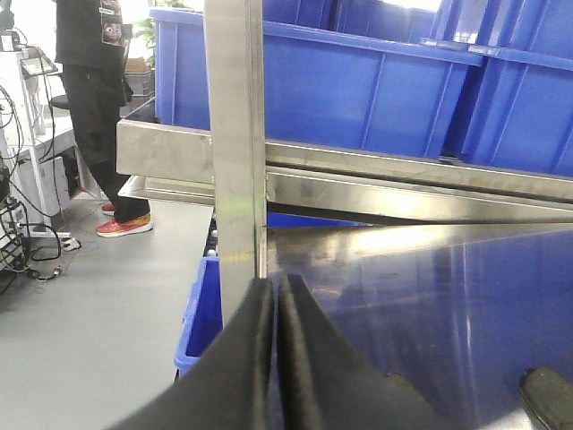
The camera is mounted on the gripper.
[request] Could you estimate how far the spot at (348,231) is from the camera? In inches, please.
[reply] Roughly 21.7 in from the viewpoint.
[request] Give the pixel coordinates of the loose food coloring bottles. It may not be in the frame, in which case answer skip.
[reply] skip
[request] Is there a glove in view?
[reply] No.
